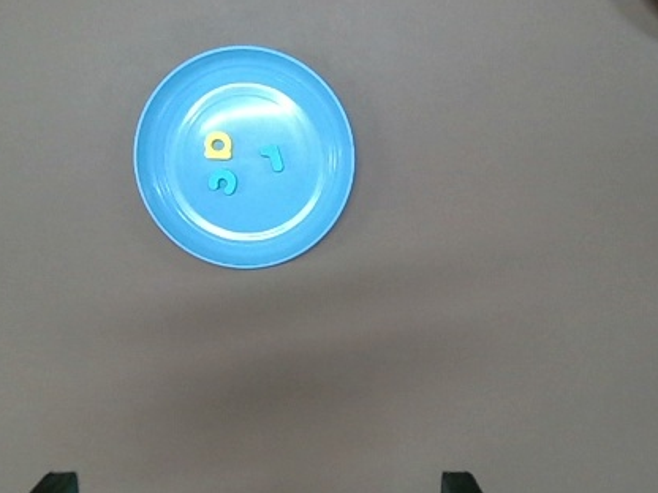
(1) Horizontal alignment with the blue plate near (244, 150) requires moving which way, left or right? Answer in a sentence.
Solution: The side of the gripper that the blue plate near (244, 150) is on is the left.
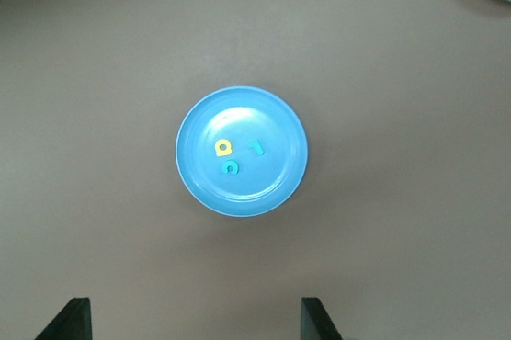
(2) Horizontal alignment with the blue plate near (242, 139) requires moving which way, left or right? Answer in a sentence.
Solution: The side of the gripper that the blue plate near (242, 139) is on is the right.
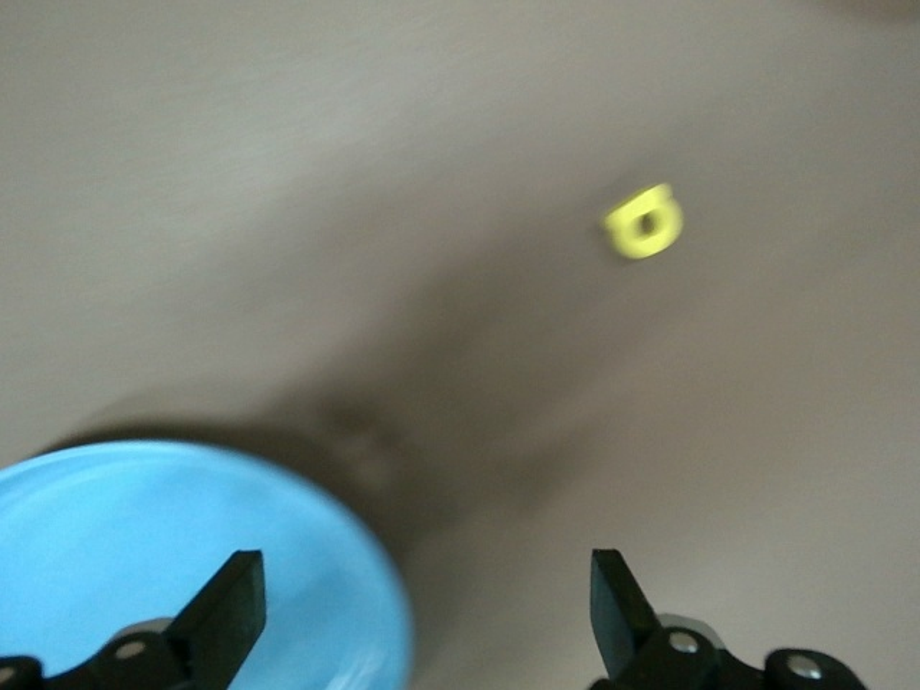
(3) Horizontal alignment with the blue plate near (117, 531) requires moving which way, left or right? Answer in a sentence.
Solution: The side of the gripper that the blue plate near (117, 531) is on is the left.
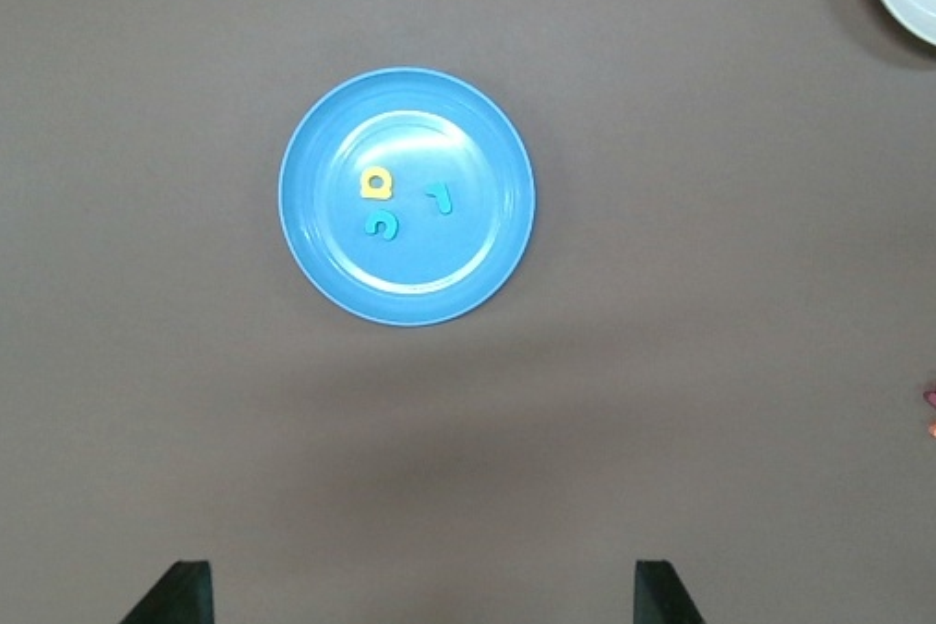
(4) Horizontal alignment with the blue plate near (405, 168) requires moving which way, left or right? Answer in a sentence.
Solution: The side of the gripper that the blue plate near (405, 168) is on is the left.
